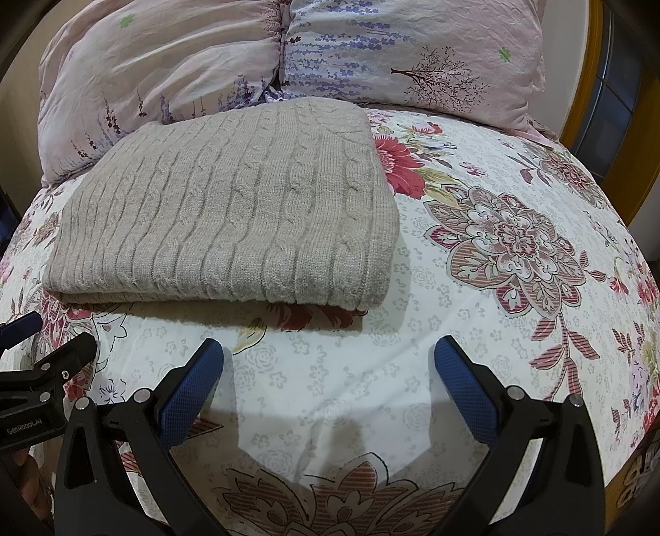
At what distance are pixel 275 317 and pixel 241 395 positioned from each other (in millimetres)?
41

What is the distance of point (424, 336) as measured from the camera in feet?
0.37

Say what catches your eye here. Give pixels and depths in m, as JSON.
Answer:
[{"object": "folded sweater", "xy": [231, 219], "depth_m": 0.111}, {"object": "bedspread", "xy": [474, 330], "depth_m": 0.113}]

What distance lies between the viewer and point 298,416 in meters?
0.09

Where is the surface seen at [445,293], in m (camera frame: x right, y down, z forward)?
(0.063, 0.013, 0.127)

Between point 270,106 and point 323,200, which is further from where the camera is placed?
point 270,106

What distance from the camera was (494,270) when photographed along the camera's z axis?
0.14 meters

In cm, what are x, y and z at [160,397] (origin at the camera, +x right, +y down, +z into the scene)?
(-5.4, 4.1, 6.0)

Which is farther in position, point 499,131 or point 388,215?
point 499,131

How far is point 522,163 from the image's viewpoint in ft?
0.78

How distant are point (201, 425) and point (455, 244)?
6.83 inches

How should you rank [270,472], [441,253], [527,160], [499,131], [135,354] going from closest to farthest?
[270,472]
[135,354]
[441,253]
[527,160]
[499,131]

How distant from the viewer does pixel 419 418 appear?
0.295ft

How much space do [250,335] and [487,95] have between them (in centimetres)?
40.8

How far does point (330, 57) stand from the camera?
0.24 meters

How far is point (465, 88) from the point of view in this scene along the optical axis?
249mm

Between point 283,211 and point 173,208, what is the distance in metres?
0.06

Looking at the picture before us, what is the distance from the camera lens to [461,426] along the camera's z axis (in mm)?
85
